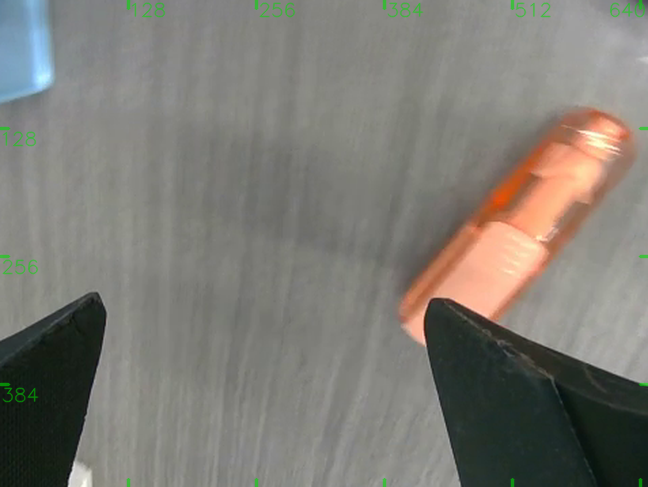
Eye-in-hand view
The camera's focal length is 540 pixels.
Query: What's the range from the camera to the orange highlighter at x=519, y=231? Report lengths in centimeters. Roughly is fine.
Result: Around 16 centimetres.
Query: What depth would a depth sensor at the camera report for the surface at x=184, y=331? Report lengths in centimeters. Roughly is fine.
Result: Around 22 centimetres.
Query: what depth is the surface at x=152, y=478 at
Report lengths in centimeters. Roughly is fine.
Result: Around 26 centimetres.
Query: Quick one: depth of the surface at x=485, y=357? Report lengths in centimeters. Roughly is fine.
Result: Around 11 centimetres.
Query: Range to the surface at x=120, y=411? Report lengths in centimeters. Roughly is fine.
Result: Around 25 centimetres.
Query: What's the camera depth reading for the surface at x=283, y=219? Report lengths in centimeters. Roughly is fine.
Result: Around 19 centimetres.
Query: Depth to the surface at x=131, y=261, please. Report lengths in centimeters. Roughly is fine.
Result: Around 22 centimetres.
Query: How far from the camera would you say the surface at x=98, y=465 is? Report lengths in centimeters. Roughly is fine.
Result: Around 27 centimetres.
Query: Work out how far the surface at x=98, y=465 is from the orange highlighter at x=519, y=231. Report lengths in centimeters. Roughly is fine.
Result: Around 24 centimetres.
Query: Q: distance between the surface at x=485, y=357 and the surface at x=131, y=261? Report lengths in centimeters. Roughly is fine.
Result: Around 15 centimetres.
